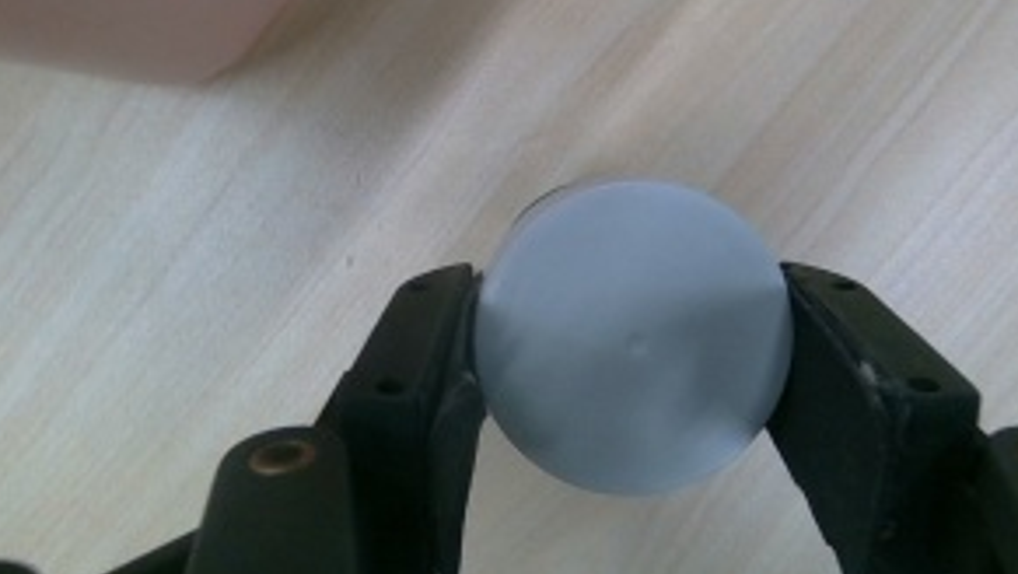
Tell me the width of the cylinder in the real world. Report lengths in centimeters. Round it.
4 centimeters

